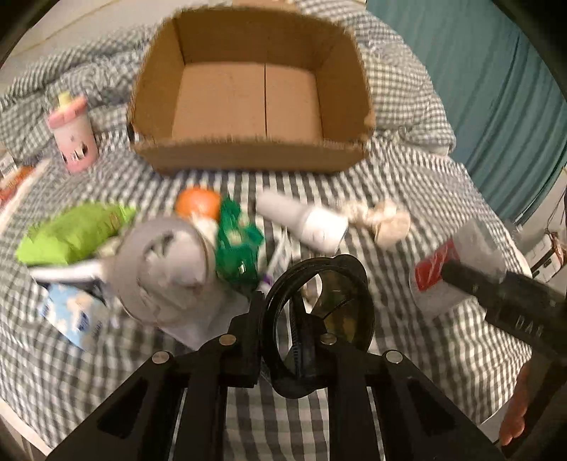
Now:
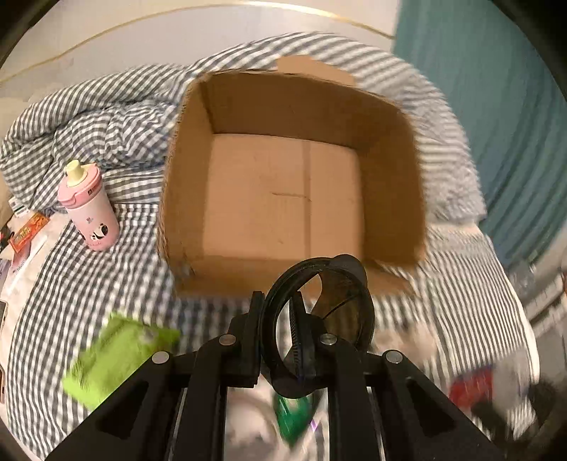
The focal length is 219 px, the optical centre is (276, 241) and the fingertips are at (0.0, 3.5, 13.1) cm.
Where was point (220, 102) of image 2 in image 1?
[190, 33]
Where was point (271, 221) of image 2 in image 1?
[234, 119]
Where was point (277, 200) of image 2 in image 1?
[239, 105]
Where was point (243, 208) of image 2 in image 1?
[208, 112]
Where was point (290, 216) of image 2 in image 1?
[251, 114]
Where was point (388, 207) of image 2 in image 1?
[338, 102]
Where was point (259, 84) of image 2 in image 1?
[219, 16]
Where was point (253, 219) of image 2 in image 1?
[217, 119]
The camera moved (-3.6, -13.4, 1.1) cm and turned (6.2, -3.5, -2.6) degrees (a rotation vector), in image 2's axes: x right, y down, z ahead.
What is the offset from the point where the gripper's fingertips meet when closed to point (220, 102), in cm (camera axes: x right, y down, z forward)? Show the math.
Match in image 1: (190, 33)
Lens distortion: too large to triangulate
Estimated depth ≈ 24.3 cm
Right of the camera ≈ -7.4 cm
Down from the camera ≈ -18.6 cm
From the fingertips = (right, down, depth) - fingertips = (-7.4, -18.6, 24.3) - (0.0, 3.5, 13.1) = (-7.4, -22.1, 11.2) cm
Between the fingers? no
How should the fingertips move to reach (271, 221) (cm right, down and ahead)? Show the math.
Match in image 1: (234, 119)
Lens distortion: too large to triangulate
Estimated depth ≈ 33.8 cm
Right of the camera = (x - centre x) × depth / focal length = (271 - 276) × 33.8 / 219 = -0.8 cm
Down from the camera = (y - centre y) × depth / focal length = (221 - 241) × 33.8 / 219 = -3.1 cm
From the fingertips = (right, down, depth) - fingertips = (-0.8, -3.1, 33.8) - (0.0, 3.5, 13.1) = (-0.8, -6.6, 20.7) cm
Between the fingers? no
